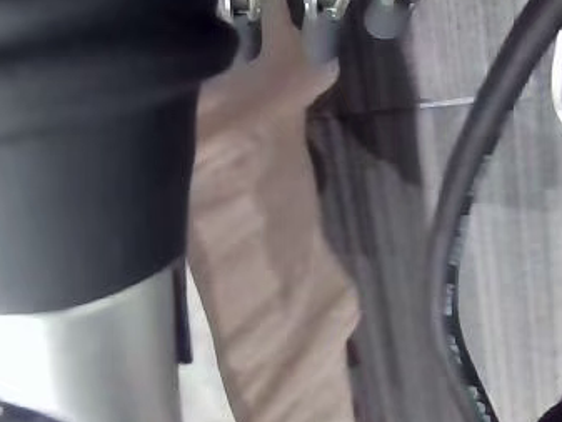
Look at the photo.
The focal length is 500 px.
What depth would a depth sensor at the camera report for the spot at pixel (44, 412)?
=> Estimated at 0.065 meters.
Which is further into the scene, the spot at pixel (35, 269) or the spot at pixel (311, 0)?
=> The more distant is the spot at pixel (311, 0).
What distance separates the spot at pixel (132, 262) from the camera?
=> Around 0.065 meters.
